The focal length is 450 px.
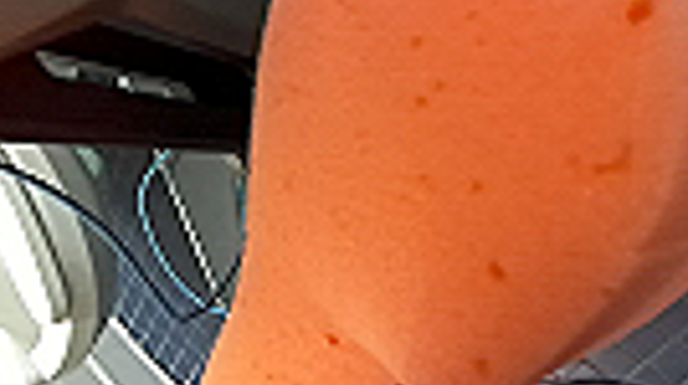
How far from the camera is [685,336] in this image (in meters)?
0.572

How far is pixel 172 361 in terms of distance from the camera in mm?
1047

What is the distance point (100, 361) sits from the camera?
1062 millimetres

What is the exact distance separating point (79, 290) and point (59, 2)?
48.5 centimetres

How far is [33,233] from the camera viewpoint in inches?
19.33

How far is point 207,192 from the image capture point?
0.509 meters

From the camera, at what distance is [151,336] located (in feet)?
3.471

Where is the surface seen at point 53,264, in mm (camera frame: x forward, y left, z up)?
(502, 320, -80)

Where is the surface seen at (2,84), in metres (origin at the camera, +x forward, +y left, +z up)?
(0.123, 0.092, 0.029)

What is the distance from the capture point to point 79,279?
0.517 metres

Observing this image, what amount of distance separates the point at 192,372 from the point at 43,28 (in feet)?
3.421

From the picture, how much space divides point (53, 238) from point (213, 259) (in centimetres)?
17.5

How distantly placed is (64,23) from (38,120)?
2.9cm

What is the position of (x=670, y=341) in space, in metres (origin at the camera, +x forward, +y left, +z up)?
(0.579, -0.436, -0.199)

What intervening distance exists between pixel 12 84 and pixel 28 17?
0.069ft

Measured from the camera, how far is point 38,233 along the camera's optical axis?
0.491 meters

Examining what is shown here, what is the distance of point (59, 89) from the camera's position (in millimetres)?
137
